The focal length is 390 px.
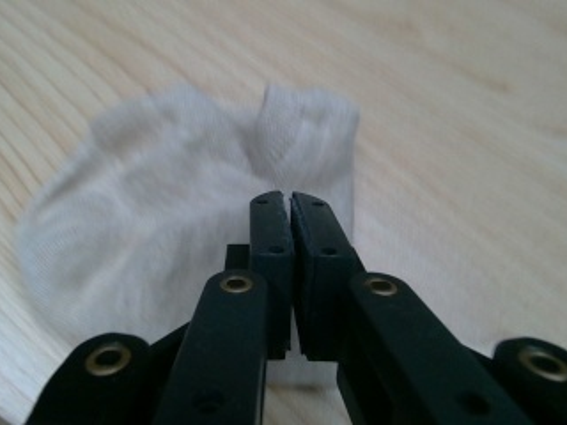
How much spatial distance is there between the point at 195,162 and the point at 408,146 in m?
0.087

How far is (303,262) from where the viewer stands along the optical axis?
0.080 meters

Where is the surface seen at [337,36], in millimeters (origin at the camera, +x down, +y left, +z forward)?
(-77, -23, 171)

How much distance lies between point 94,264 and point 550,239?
0.151 meters

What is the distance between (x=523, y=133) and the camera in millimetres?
163

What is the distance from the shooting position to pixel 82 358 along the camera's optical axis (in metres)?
0.056

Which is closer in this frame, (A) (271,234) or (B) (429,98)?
(A) (271,234)

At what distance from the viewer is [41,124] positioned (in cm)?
13.1

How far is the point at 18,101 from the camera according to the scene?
5.24 inches

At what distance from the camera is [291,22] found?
0.558 feet

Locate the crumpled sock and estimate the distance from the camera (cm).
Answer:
(172, 204), 9.6 cm

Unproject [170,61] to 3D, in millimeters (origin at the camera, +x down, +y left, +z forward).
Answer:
(-61, 45, 151)

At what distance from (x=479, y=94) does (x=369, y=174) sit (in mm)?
68

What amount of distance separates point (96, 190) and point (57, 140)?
3.8 cm

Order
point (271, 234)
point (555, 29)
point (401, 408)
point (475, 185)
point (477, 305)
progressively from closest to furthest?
point (401, 408)
point (271, 234)
point (477, 305)
point (475, 185)
point (555, 29)

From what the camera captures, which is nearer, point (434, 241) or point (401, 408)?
point (401, 408)

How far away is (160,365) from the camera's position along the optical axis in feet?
0.196

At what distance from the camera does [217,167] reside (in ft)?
0.332
